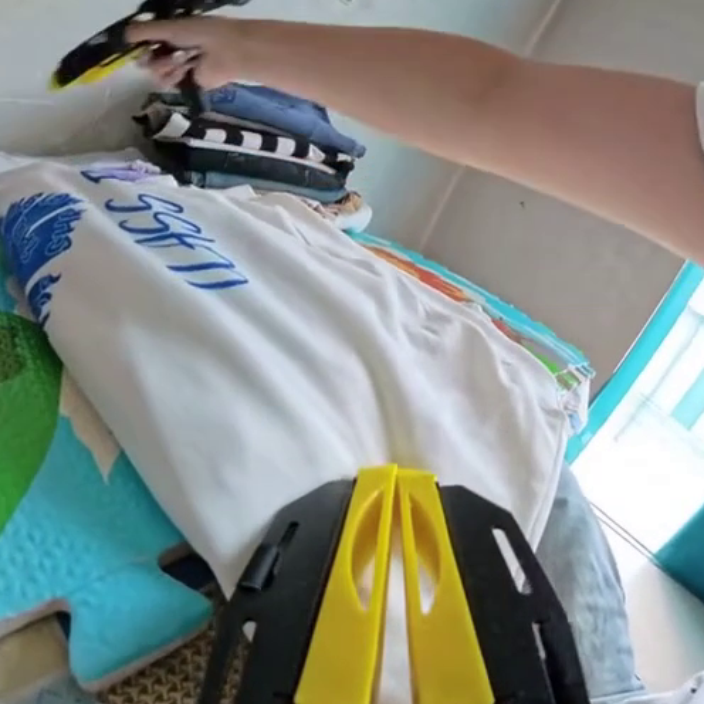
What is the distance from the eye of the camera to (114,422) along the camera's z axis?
0.160 metres

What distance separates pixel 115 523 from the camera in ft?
0.427

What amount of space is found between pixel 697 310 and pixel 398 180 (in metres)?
1.740

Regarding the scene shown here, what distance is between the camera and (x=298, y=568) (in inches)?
3.07

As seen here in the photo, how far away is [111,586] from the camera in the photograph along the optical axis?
10.8 centimetres

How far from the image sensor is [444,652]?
0.056 metres

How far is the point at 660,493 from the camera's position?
1827mm

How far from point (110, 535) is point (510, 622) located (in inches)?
5.47

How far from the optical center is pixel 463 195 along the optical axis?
2173mm

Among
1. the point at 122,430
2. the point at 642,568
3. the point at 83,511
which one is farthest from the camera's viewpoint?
the point at 642,568

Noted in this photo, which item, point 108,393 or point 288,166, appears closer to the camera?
point 108,393

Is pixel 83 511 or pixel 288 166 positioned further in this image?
pixel 288 166

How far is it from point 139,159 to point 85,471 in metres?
0.845

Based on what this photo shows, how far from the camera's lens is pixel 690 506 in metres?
1.689

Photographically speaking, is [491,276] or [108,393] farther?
[491,276]

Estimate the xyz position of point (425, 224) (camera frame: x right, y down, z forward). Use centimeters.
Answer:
(38.9, -72.8, 223.5)

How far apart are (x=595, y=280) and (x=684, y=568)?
1.693m

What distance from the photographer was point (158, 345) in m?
0.178

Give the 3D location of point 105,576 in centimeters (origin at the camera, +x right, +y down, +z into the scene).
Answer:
(-8.9, 7.0, 11.0)

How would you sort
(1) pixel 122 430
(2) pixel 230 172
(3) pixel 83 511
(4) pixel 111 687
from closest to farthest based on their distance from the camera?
(4) pixel 111 687, (3) pixel 83 511, (1) pixel 122 430, (2) pixel 230 172

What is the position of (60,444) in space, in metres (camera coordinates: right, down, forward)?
(-0.127, 0.031, 0.147)

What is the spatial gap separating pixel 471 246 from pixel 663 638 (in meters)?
2.217

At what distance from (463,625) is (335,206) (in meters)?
1.105
